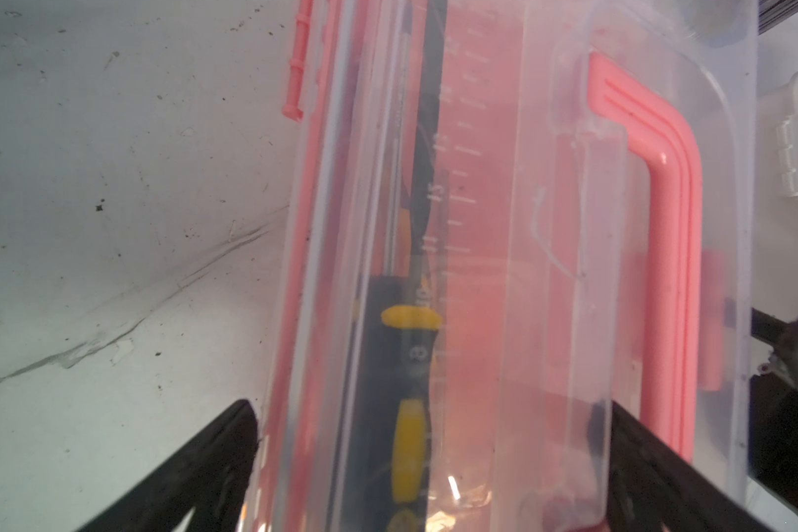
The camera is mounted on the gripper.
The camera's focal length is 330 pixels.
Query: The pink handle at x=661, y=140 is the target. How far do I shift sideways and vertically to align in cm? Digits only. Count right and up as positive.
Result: 6.6, 6.7
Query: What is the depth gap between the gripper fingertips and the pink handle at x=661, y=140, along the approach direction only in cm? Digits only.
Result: 3.3
